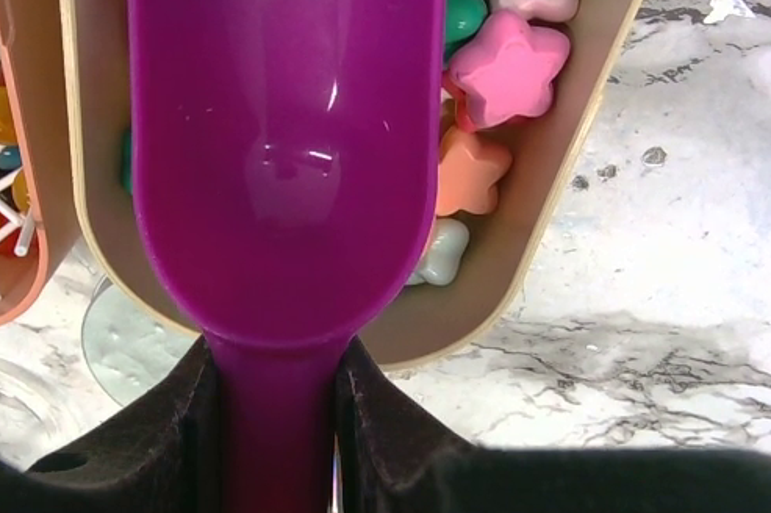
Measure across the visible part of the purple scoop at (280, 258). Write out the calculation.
Physical size ≈ 5.2 cm
Edge pixels: (149, 258), (419, 258)
Size in pixels = 419 − 149 = 270 px
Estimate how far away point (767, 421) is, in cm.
21.1
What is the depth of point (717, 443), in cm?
22.0
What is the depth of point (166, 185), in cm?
12.4
